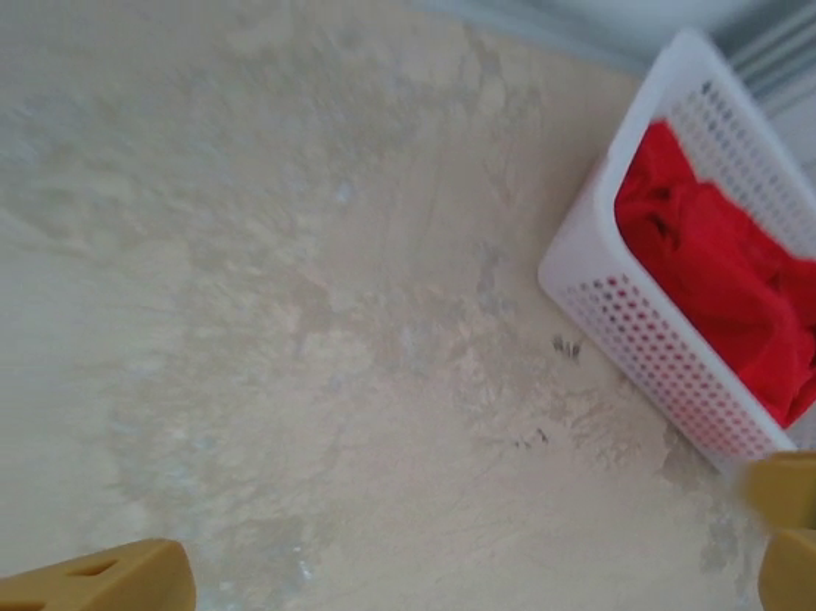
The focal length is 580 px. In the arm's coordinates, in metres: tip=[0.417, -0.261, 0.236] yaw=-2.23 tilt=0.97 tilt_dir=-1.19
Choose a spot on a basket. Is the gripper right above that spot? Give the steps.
Basket: pixel (591, 273)
Going straight down, the gripper lands at: (186, 550)
Error right in the image ≈ 0.205 m
Error up in the image ≈ 0.171 m
Image right, in the arm's axes = (cos(yaw), sin(yaw)) = (cos(-2.23), sin(-2.23)) = (-0.612, -0.790)
Image up, in the arm's axes = (-sin(yaw), cos(yaw)) = (0.790, -0.612)
Move = error right * image right + error up * image up = 0.205 * (-0.612, -0.790) + 0.171 * (0.790, -0.612) = (0.010, -0.267) m
Goal = tip + move = (0.417, -0.261) + (0.010, -0.267) = (0.427, -0.528) m
Distance to move = sqrt(0.010^2 + (-0.267)^2) = 0.267 m
Lined up (within 0.02 m)? 0.267 >= 0.02, so no
